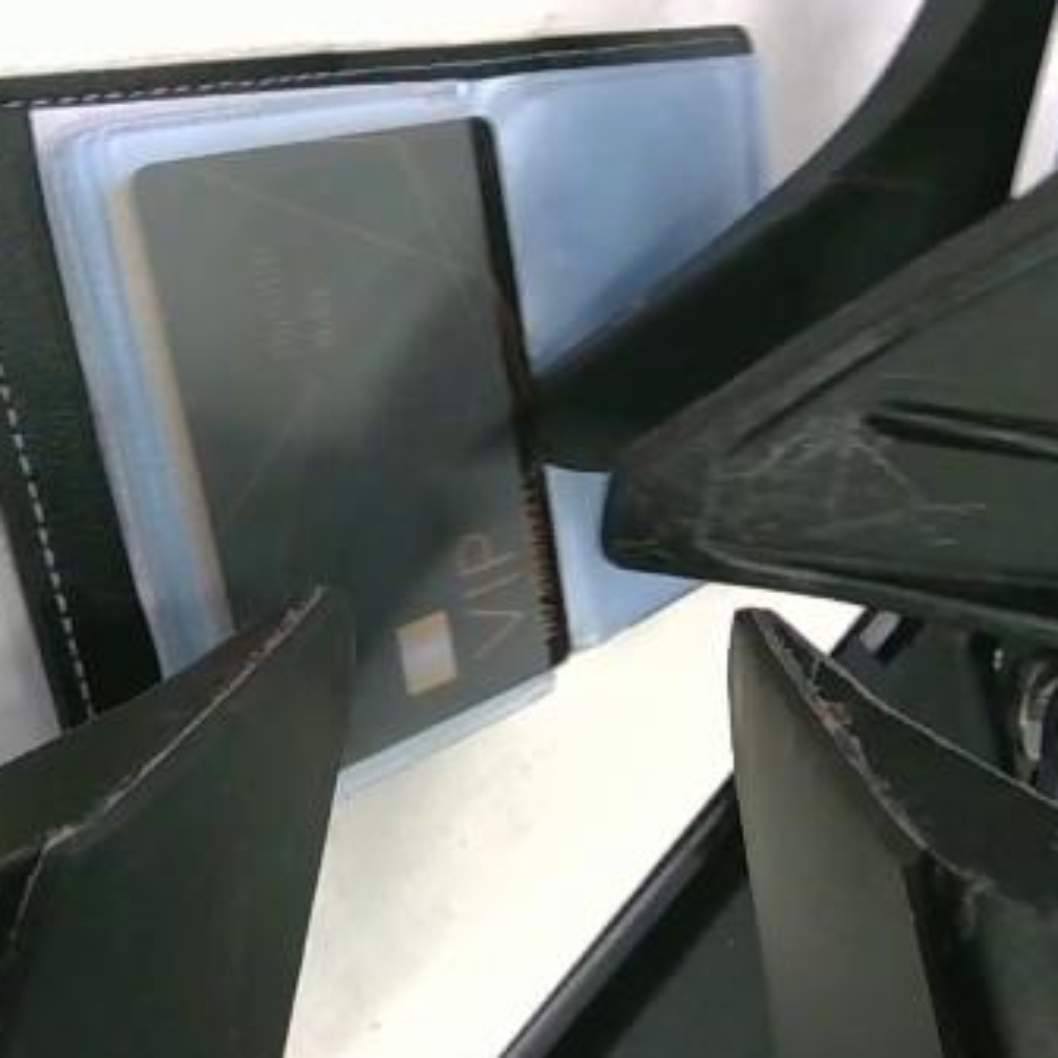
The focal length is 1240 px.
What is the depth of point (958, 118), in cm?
19.7
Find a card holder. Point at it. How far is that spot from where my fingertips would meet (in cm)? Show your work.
Where the fingertips would meet: at (534, 629), depth: about 14.9 cm
Card holder: at (152, 237), depth: about 15.1 cm
Forward = object depth - fingertip depth = 15.1 - 14.9 = 0.2 cm
Right of the fingertips: about -4.7 cm
Down from the fingertips: about -4.7 cm
Straight-line distance = sqrt(forward^2 + right^2 + down^2) = sqrt(0.2^2 + (-4.7)^2 + (-4.7)^2) = 6.6 cm
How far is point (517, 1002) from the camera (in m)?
0.223
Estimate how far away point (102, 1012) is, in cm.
7.7
